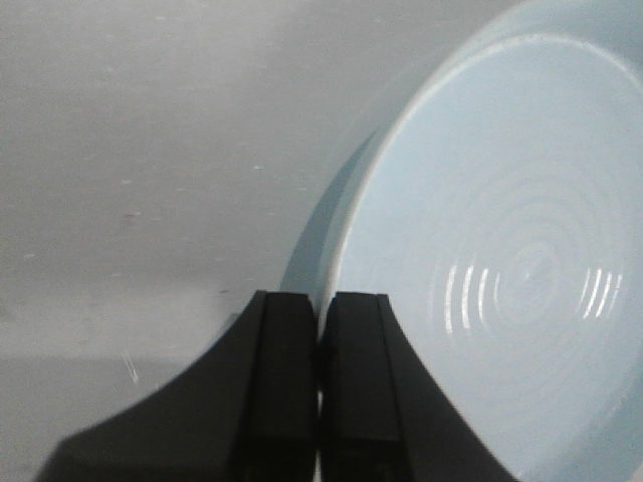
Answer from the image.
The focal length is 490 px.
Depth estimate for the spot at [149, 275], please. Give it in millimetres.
137 mm
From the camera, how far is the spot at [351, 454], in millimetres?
70 mm
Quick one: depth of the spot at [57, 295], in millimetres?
130 mm
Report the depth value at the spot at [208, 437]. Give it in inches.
2.5 in
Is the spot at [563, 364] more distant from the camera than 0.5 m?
no
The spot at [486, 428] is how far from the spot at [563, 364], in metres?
0.040 m
